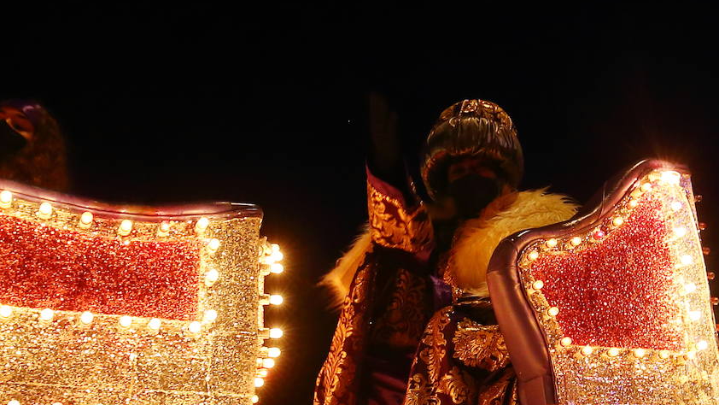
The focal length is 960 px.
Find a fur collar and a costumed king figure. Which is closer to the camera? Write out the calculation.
Fur collar: pixel (466, 240), depth ~ 312.9 cm
Costumed king figure: pixel (440, 360), depth ~ 248.6 cm
Depths: 248.6 < 312.9
Closer: costumed king figure
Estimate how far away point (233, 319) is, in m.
1.821
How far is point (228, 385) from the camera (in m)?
1.788
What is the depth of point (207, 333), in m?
1.794
